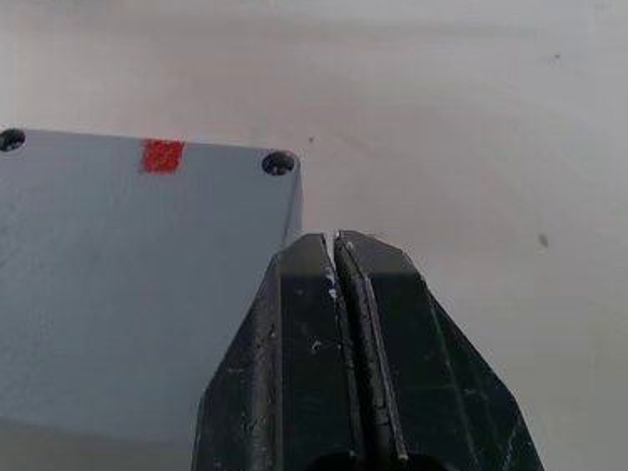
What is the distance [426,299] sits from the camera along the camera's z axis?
0.242ft

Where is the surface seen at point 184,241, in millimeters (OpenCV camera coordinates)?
(-27, 1, 137)

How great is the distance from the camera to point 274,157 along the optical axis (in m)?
0.152

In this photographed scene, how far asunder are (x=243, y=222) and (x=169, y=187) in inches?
0.78

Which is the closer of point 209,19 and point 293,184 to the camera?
point 293,184

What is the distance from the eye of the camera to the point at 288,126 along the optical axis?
0.234 meters

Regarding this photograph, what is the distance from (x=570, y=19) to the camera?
0.893ft

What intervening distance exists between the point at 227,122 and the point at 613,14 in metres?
0.168

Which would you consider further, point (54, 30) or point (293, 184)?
point (54, 30)

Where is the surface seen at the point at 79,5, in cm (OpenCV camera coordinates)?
(-10.2, -10.0, 27.4)

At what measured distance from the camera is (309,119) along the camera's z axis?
23.6 cm

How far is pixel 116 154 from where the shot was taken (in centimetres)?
15.2

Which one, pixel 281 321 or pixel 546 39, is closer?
pixel 281 321

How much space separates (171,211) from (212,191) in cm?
1.0

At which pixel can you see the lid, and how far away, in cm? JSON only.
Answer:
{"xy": [92, 254], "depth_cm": 13.5}

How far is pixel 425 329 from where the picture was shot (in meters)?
0.070

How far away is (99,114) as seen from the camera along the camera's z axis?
23.6 cm

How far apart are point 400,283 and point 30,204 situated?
0.100m
